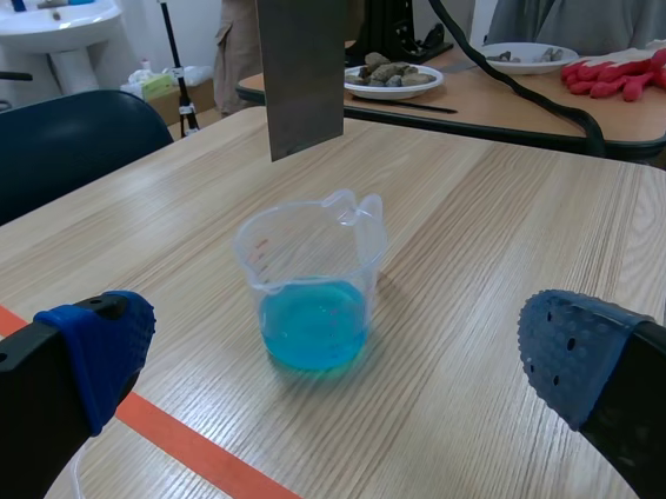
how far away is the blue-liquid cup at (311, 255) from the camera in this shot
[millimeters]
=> Approximately 339 mm.
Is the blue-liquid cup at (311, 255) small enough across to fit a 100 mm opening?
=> Yes.
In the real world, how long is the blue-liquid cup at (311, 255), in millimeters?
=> Approximately 112 mm.
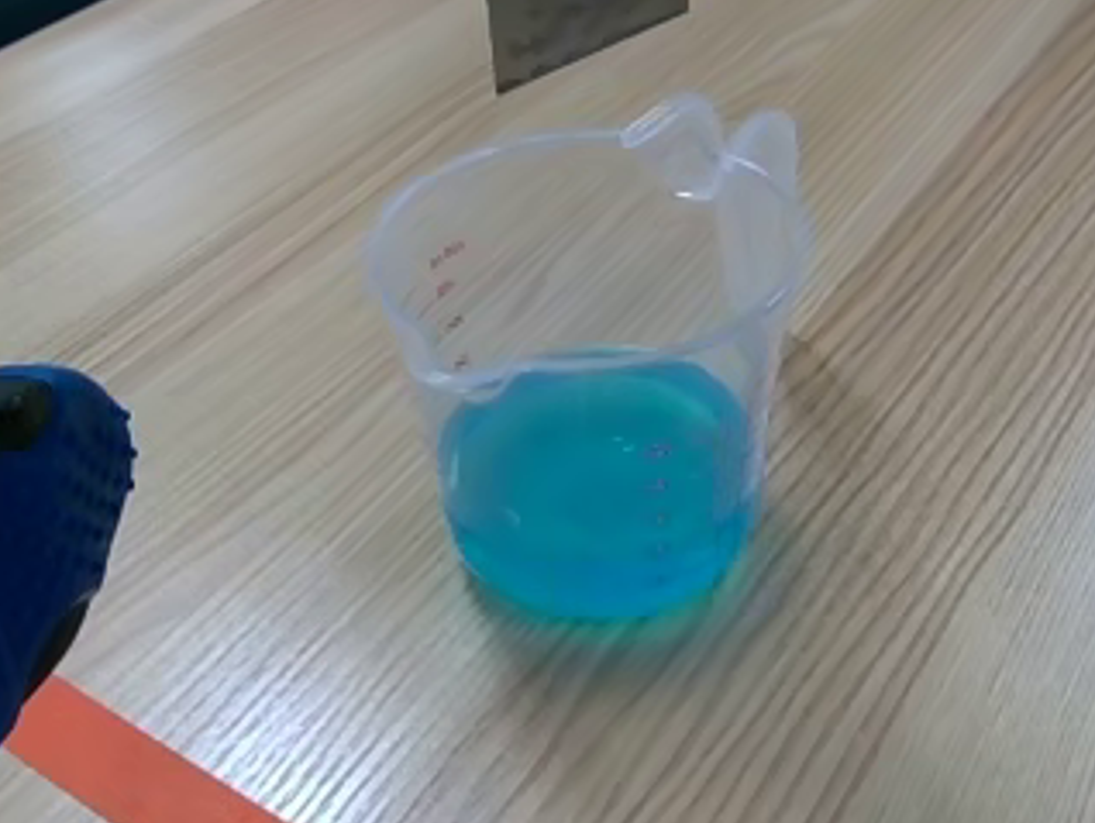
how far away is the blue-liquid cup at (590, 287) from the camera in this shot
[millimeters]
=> Approximately 340 mm.
